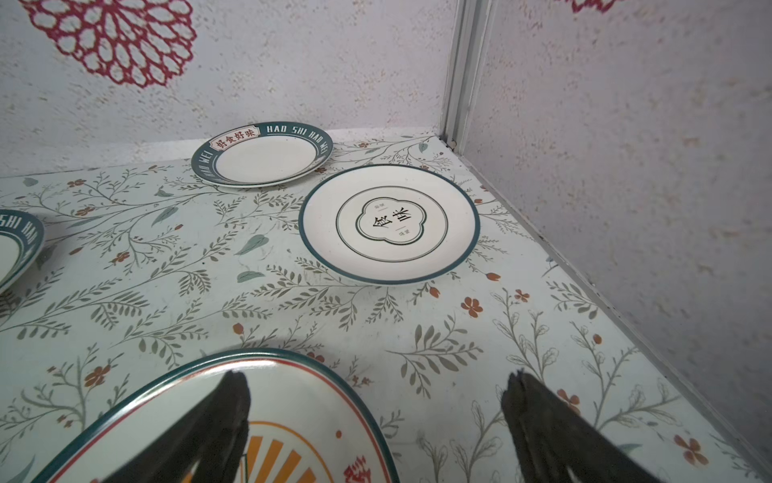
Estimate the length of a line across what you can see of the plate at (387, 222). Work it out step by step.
Actual span ≈ 17.5 cm
Edges: (298, 224), (479, 224)
Span in the image = 479 − 298 = 181 px
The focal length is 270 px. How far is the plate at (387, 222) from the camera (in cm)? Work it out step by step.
Distance = focal length × actual span ÷ span in the image = 270 × 17.5 ÷ 181 = 26.1 cm
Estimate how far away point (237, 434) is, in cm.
8.8
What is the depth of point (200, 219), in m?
0.291
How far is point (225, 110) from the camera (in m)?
0.411
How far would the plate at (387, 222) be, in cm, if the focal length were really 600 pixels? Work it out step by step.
Distance = focal length × actual span ÷ span in the image = 600 × 17.5 ÷ 181 = 58.0 cm
